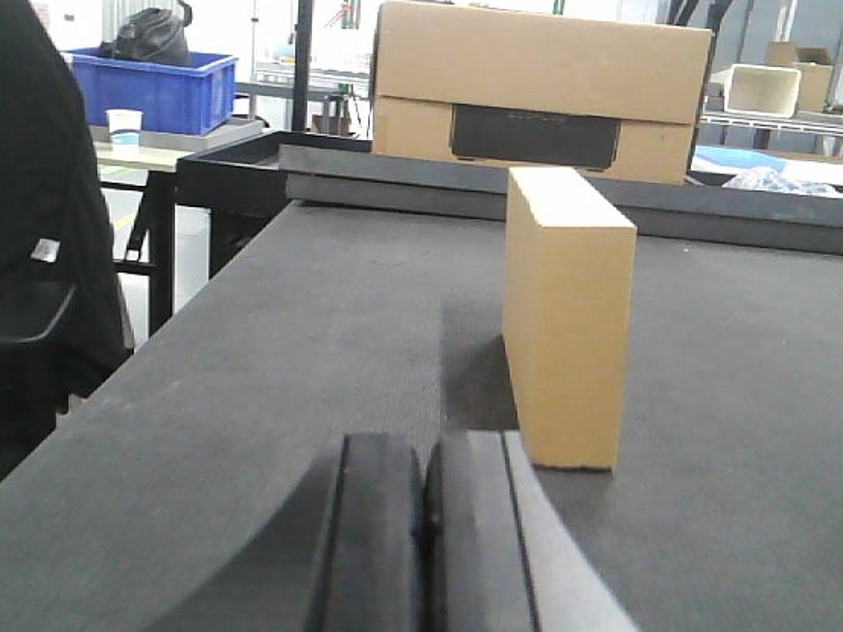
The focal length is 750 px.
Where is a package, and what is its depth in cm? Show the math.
Pixel: (504, 87)
Opposite edges: (374, 76), (697, 107)
Apparent span = √((697 − 374)² + (107 − 76)²) = 324 px
True span ≈ 45.9 cm
Depth = focal length × true span ÷ apparent span = 750 × 45.9 ÷ 324 = 106.2 cm
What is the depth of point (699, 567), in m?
0.377
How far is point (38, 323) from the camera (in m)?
0.917
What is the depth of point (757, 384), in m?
0.609
